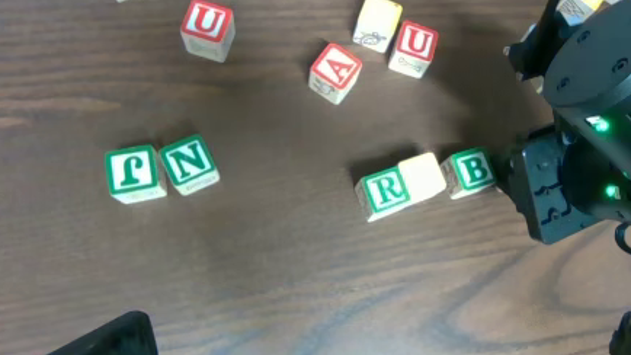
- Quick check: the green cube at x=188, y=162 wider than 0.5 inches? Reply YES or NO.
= YES
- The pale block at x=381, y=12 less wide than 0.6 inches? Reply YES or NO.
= NO
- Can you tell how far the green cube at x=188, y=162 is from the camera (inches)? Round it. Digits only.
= 12
